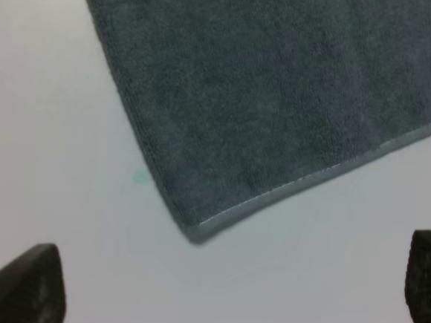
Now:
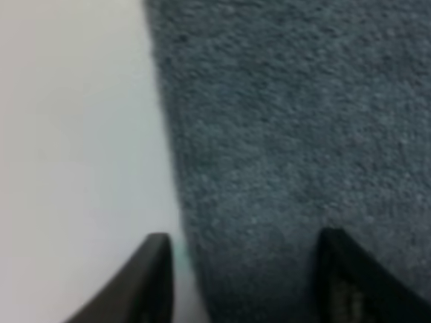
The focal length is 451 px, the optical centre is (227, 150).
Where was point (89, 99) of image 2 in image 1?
[97, 112]
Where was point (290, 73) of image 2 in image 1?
[173, 88]
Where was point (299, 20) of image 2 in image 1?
[172, 69]
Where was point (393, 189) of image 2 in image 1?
[224, 127]
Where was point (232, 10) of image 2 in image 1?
[147, 69]
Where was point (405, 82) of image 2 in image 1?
[216, 85]
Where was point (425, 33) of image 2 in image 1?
[219, 67]
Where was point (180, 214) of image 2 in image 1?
[141, 154]
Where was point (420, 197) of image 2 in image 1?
[235, 128]
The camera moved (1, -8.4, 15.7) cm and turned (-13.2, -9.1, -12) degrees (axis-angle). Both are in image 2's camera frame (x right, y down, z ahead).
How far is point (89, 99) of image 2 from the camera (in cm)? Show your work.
In image 1: (97, 112)
Lens distortion: small
With the camera's turn undone = (97, 112) rotated by (13.2, 9.1, 12) degrees = (189, -13)
Disparity in y = -13 - 99 = -112 px
Pixels from centre = -13 - 150 = -163 px
Depth = (focal length × move down - pixels from centre × move ahead) / disparity = (451 × (-8.4) - (-163) × 15.7) / (-112) = (-3788.4 - (-2559.1)) / (-112) = -1229.3 / (-112) = 11.0 cm
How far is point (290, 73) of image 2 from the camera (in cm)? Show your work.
In image 1: (173, 88)
Lens distortion: small
With the camera's turn undone = (173, 88) rotated by (13.2, 9.1, 12) degrees = (270, -25)
Disparity in y = -25 - 73 = -98 px
Pixels from centre = -25 - 150 = -175 px
Depth = (focal length × move down - pixels from centre × move ahead) / disparity = (451 × (-8.4) - (-175) × 15.7) / (-98) = (-3788.4 - (-2747.5)) / (-98) = -1040.9 / (-98) = 10.6 cm
